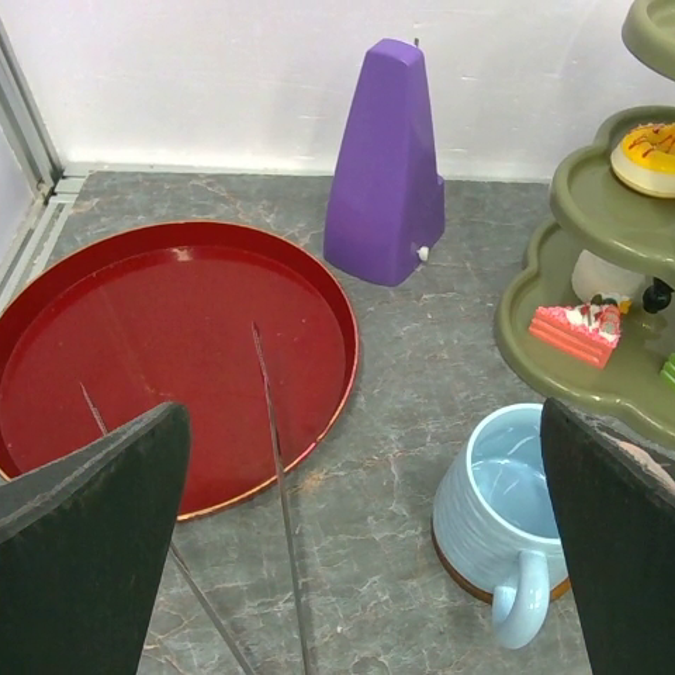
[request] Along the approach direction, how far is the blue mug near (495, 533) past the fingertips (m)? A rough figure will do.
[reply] ~0.05 meters
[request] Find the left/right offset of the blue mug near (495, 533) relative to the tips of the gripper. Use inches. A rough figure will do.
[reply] Right 3 inches
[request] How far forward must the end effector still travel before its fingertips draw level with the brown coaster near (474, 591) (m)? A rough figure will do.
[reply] ~0.04 meters
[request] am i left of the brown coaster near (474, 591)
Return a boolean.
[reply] True
